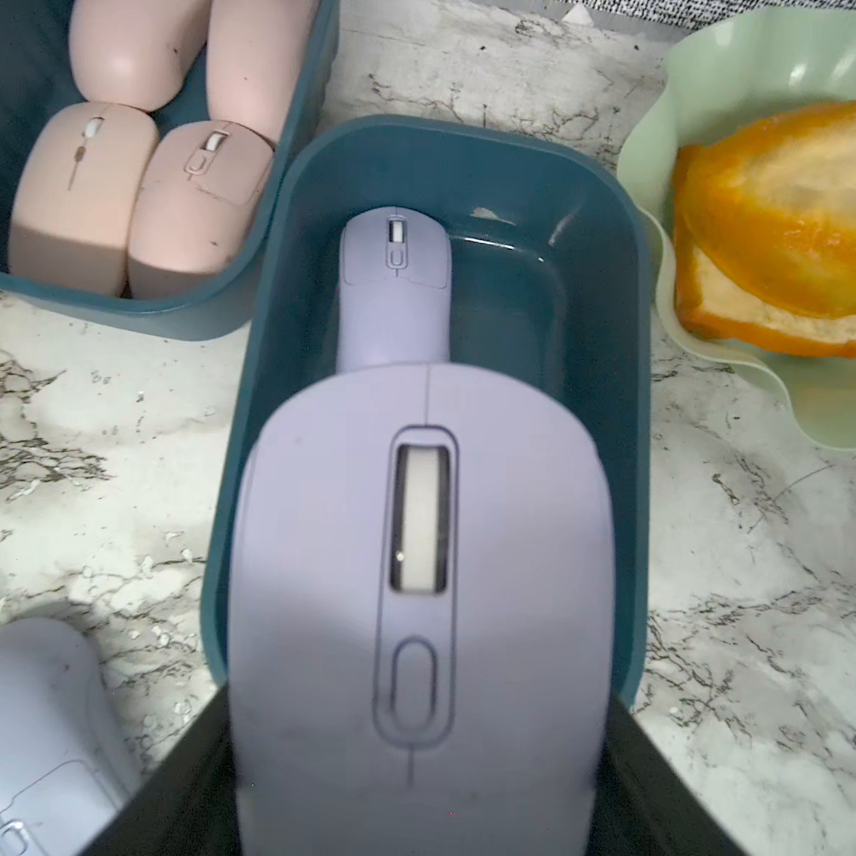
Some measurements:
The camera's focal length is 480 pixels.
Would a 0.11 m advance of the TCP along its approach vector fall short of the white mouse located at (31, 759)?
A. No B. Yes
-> A
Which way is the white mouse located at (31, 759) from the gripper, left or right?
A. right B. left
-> B
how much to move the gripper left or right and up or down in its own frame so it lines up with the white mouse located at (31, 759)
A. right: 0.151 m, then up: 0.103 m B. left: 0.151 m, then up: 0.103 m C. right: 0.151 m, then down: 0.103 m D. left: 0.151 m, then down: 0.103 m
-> D
